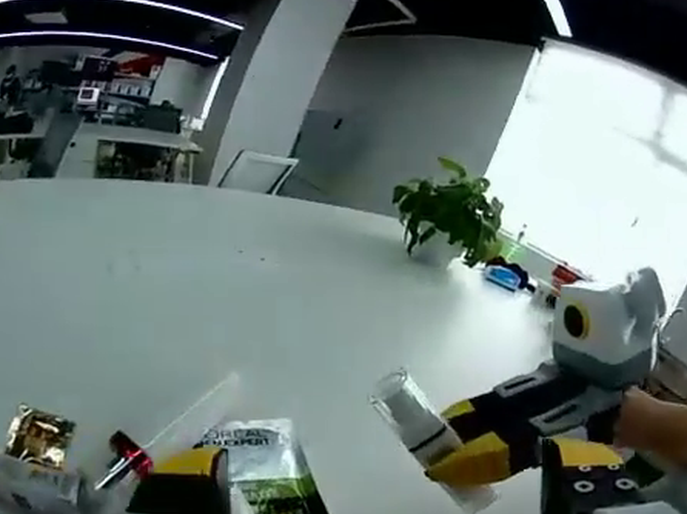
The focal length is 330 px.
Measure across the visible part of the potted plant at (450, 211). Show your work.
Actual size ≈ 33.8 cm
Edge pixels: (399, 211), (501, 211)
Size in pixels = 501 − 399 = 102 px
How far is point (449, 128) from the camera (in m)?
2.52
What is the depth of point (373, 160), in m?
2.98
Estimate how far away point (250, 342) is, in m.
0.36
